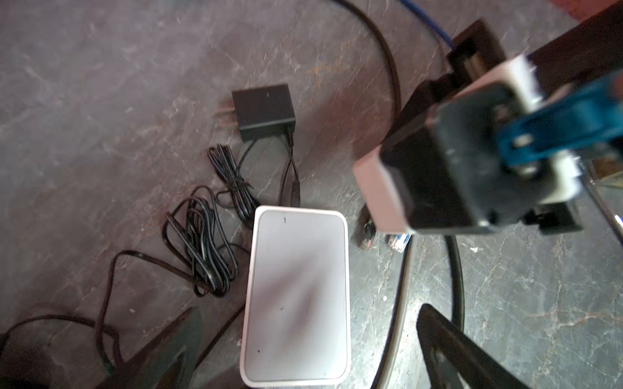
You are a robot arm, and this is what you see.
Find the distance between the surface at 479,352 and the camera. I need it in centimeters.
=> Approximately 6.7 cm.
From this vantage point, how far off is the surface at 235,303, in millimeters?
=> 163 mm.
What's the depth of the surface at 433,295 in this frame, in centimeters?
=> Maybe 18.0 cm.
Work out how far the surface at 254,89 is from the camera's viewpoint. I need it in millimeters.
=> Estimated at 187 mm.
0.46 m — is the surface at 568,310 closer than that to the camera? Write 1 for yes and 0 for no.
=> 1
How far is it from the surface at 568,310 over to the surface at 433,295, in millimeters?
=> It comes to 122 mm.
